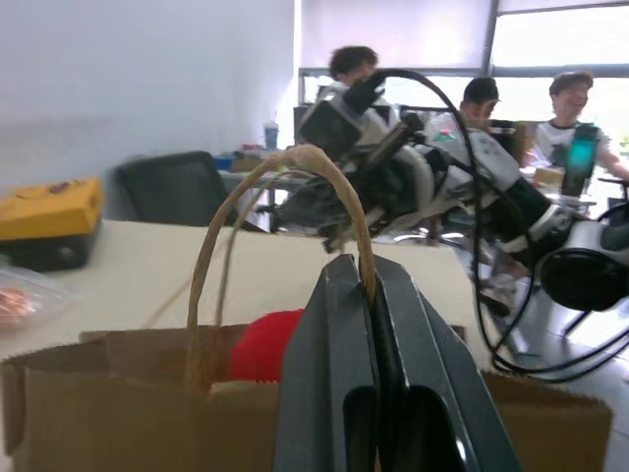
[request] Distance between pixel (390, 191) and pixel (619, 213) please
Give it in centimeters.
[reply] 24.8 centimetres
[request] Where along the depth axis is pixel (619, 213), counting from the camera in centimeters?
[reply] 37.5 centimetres
[request] Which one is farther, camera-wise: pixel (390, 191) or pixel (549, 238)?
[reply] Pixel (549, 238)
[request] Is pixel (327, 342) less than 10 centimetres out from the lens?
[reply] Yes
[request] what is distance of pixel (444, 209) to the camera
Give it in centimeters.
[reply] 35.7 centimetres
[request] Using depth, how far is pixel (549, 238) from pixel (444, 209) in centimeters?
[reply] 10.9 centimetres
[request] Guess how far pixel (522, 228) is from the lens. Give it in centimeters.
[reply] 36.9 centimetres
[request] What distance separates pixel (434, 336) from the camera in centimeters?
[reply] 6.7 centimetres
